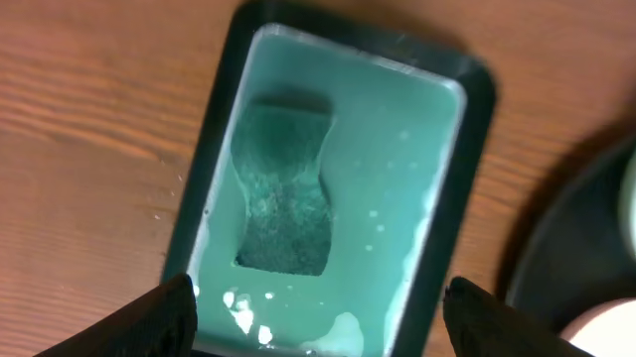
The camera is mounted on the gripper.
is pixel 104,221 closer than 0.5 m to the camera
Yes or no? yes
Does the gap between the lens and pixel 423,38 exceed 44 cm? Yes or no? no
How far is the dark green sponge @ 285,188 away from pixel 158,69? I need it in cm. 13.4 cm
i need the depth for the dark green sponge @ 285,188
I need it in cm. 22.4 cm
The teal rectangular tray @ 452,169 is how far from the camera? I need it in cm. 24.9 cm
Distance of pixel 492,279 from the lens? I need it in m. 0.268 m
